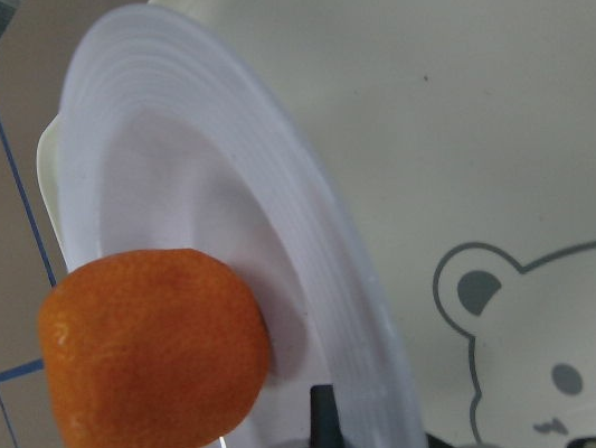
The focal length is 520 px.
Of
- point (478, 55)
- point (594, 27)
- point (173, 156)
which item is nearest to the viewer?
point (594, 27)

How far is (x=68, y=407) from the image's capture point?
0.17 metres

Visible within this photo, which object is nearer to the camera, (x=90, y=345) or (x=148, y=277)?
(x=90, y=345)

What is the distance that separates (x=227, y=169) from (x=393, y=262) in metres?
0.07

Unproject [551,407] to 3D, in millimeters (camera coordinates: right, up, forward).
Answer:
(84, -61, 170)

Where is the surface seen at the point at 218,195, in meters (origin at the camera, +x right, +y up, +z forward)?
(-0.033, 0.012, 0.219)

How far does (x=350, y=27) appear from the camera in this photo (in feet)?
0.63

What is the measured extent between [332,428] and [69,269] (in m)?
0.21

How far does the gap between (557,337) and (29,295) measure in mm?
437

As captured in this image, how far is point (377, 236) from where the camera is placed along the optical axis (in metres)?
0.20

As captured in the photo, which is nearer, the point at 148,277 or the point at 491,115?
the point at 491,115

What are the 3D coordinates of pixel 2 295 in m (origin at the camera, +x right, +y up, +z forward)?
(-0.285, -0.069, 0.507)

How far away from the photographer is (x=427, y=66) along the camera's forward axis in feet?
0.58

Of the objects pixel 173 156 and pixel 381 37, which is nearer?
pixel 381 37

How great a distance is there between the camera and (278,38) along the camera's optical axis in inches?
8.44

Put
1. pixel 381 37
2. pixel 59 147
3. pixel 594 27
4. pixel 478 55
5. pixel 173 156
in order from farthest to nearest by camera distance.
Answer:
pixel 59 147 > pixel 173 156 > pixel 381 37 > pixel 478 55 > pixel 594 27

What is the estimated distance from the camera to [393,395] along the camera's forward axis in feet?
0.41

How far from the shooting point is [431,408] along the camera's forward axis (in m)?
0.20

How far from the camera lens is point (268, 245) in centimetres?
21.6

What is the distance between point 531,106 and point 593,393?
91 millimetres

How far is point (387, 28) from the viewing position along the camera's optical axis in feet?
0.60

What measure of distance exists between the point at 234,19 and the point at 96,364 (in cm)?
15.2

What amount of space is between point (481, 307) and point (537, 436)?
0.05 metres
